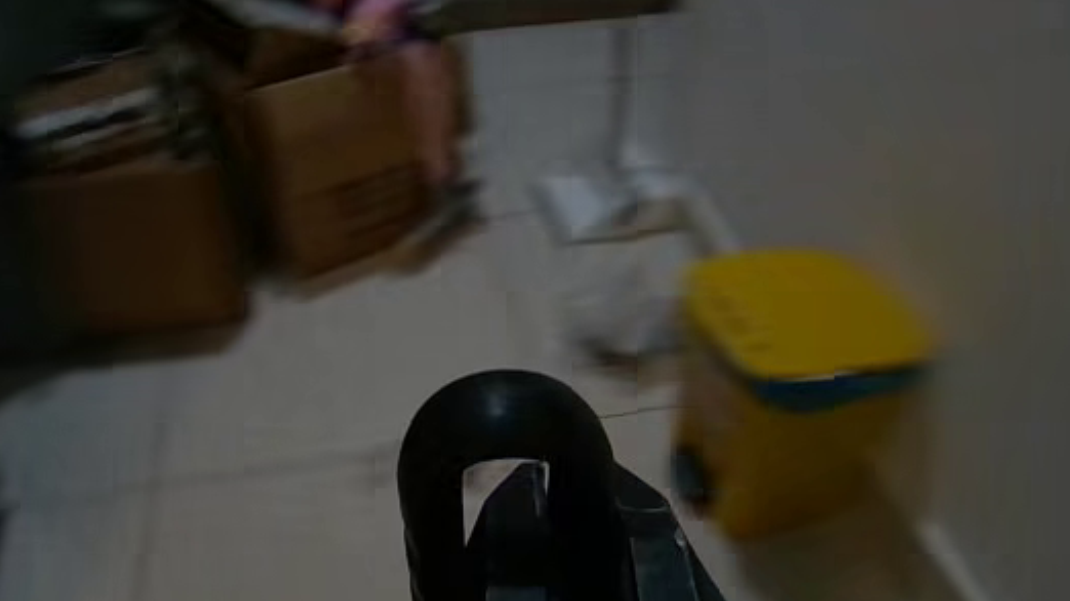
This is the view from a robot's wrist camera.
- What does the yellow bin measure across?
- 8.9 in
